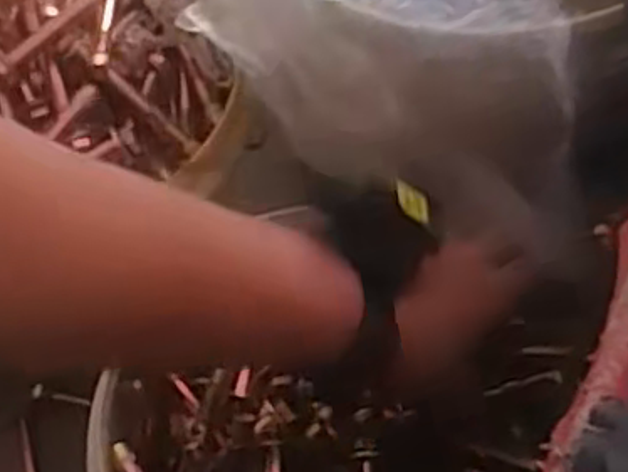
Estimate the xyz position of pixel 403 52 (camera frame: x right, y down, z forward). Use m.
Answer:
(0.045, -0.091, 0.514)

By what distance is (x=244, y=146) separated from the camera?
66.1 centimetres

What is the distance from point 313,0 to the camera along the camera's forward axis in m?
0.528

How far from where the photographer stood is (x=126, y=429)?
541 mm

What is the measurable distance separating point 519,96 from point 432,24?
0.184 ft

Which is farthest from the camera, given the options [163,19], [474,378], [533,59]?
[163,19]

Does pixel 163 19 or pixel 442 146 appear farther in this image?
pixel 163 19

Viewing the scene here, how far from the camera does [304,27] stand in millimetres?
522

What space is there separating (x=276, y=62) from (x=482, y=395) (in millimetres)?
206

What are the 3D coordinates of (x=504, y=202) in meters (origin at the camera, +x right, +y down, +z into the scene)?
(0.098, -0.017, 0.530)

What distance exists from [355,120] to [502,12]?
92 millimetres

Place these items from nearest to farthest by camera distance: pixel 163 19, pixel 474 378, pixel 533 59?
pixel 533 59 < pixel 474 378 < pixel 163 19

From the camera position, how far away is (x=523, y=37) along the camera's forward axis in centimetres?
49.9

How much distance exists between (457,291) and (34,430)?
0.413 meters

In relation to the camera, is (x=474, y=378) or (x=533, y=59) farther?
(x=474, y=378)

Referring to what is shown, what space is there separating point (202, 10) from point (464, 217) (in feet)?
0.587

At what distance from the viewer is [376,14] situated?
1.684ft

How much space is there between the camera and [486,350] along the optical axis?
0.557m

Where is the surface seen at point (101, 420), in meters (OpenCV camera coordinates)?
(-0.111, 0.096, 0.541)

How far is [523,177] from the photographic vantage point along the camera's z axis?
1.736 ft

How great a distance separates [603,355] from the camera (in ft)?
1.208

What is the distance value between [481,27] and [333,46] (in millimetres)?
74
